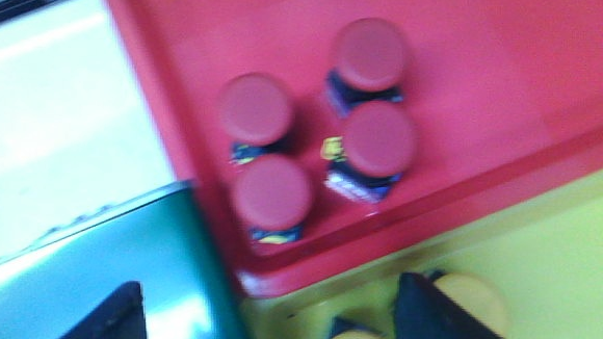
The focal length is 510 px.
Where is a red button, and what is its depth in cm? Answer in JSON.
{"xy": [273, 197], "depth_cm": 24.4}
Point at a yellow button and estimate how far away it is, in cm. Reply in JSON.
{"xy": [470, 292], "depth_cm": 23.3}
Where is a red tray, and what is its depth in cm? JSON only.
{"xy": [500, 18], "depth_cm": 33.3}
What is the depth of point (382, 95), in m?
0.28
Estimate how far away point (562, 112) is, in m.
0.32
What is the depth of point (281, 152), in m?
0.30
